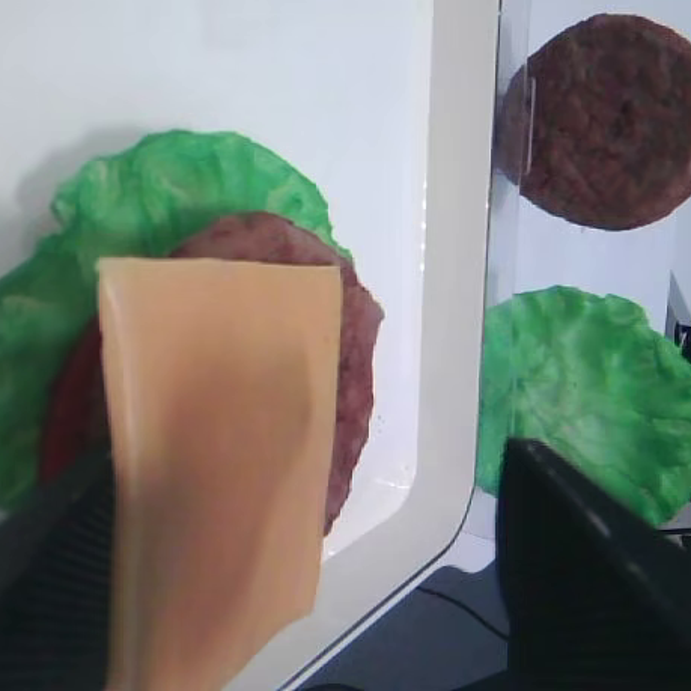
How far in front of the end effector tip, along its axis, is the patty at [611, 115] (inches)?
8.2 in
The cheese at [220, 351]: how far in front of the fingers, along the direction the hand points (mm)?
15 mm
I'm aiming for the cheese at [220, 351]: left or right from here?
Left
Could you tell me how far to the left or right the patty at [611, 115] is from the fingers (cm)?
12.2 cm to the right
